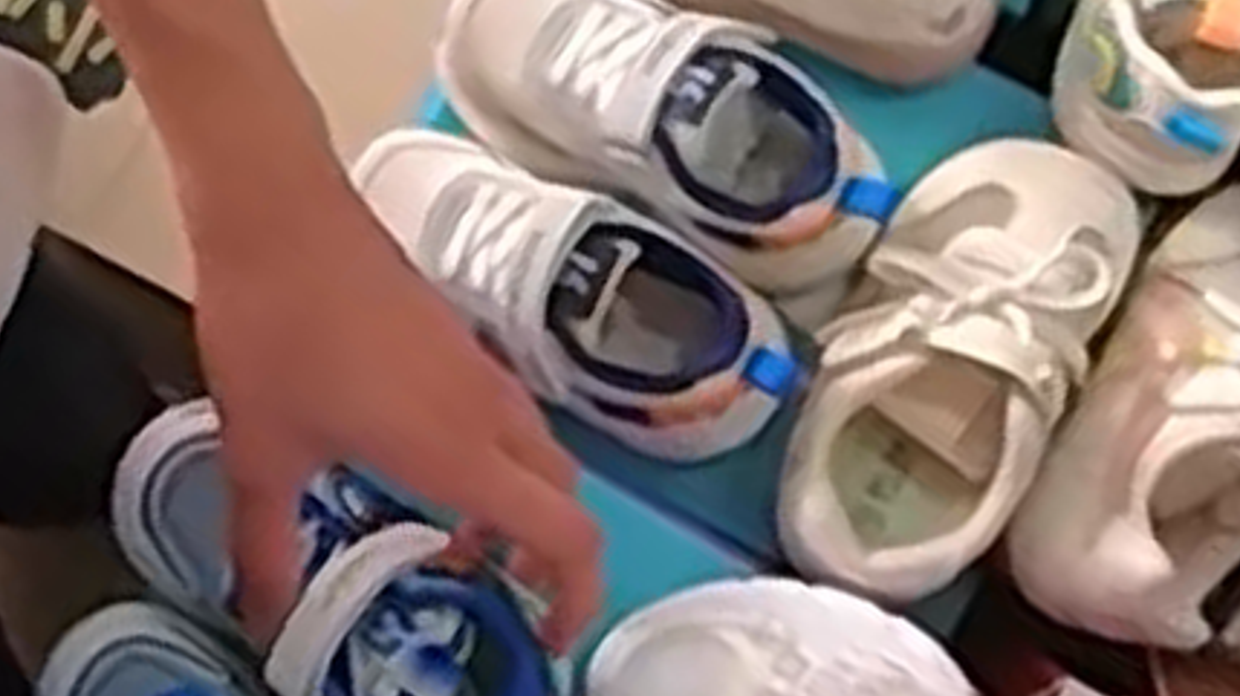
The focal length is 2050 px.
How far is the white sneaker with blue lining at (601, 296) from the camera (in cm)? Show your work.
Edges: (356, 162), (775, 416)
Actual size ~ 16.6 cm
Apparent size = sqrt((775 - 356)**2 + (416 - 162)**2) = 490 px
Depth = focal length * actual size / apparent size = 2050 * 16.6 / 490 = 69.4 cm
